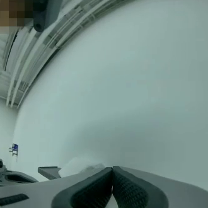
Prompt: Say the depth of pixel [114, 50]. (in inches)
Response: about 17.2 inches

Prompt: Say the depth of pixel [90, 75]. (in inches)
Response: about 18.4 inches

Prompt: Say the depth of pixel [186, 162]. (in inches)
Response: about 5.0 inches

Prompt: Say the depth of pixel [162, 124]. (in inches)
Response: about 7.5 inches

